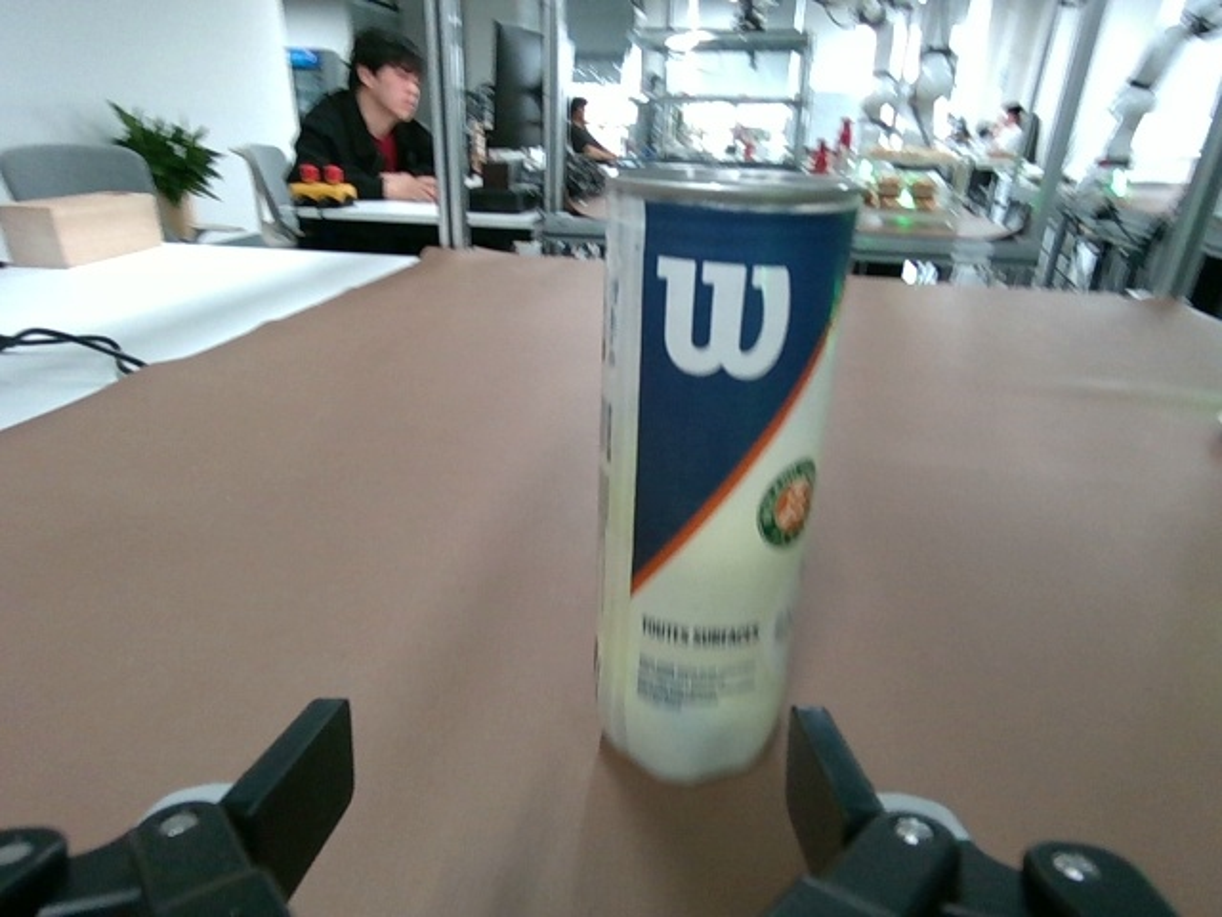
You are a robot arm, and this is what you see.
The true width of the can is 0.067m.
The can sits 0.212m from the camera.
